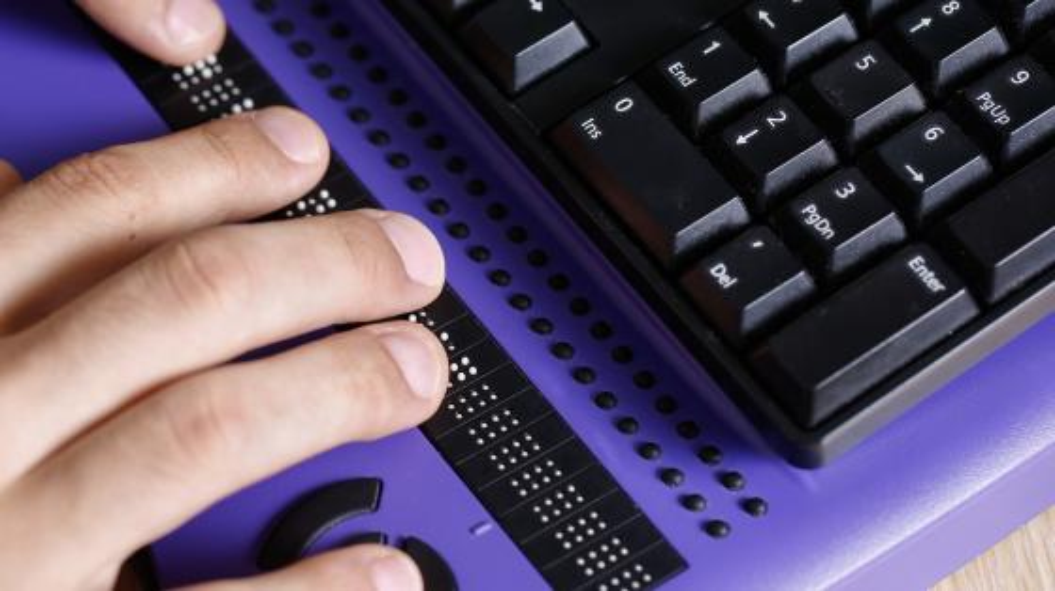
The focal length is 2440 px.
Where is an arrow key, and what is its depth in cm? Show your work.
Position in the image: (927, 168)
Endpoints: (878, 179), (982, 155)
Span in pixels = √((982 − 878)² + (179 − 155)²) = 107 px
Actual span ≈ 1.7 cm
Distance from the camera = focal length × actual span / span in pixels = 2440 × 1.7 / 107 = 38.8 cm
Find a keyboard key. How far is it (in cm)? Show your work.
Position in the image: (863, 334)
Endpoints: (773, 394), (954, 275)
Span in pixels = √((954 − 773)² + (394 − 275)²) = 217 px
Actual span ≈ 3.4 cm
Distance from the camera = focal length × actual span / span in pixels = 2440 × 3.4 / 217 = 38.2 cm
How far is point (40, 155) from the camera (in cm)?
42.5
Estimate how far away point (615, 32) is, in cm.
41.3
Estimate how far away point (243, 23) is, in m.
0.438
